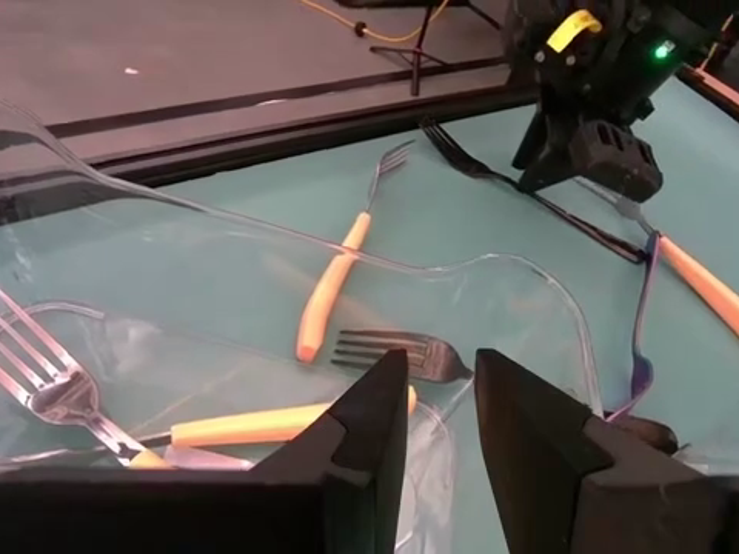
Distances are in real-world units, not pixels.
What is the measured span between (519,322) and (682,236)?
211 millimetres

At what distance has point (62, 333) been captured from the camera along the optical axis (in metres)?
0.246

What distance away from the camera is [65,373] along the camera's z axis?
0.767ft

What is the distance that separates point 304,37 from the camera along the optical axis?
2264 mm

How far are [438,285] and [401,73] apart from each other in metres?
2.147

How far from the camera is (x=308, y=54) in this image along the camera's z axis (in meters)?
2.169

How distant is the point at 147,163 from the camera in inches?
12.28

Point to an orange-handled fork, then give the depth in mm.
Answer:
(265, 422), 220 mm

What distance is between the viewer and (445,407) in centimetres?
26.0

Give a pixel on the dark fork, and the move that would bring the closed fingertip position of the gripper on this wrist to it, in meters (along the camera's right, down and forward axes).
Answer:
(615, 242), offset (0.178, -0.048, 0.274)

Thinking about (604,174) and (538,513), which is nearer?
(538,513)

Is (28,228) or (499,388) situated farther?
(28,228)

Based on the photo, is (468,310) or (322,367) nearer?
(322,367)

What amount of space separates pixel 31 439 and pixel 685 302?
0.406m

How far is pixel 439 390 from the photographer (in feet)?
0.867

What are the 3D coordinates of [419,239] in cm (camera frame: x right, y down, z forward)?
(3.5, -2.6, 34.1)

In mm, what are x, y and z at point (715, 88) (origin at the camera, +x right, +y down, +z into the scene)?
(439, -239, 609)

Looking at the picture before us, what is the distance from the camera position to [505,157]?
0.427m

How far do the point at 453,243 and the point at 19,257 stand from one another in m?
0.254
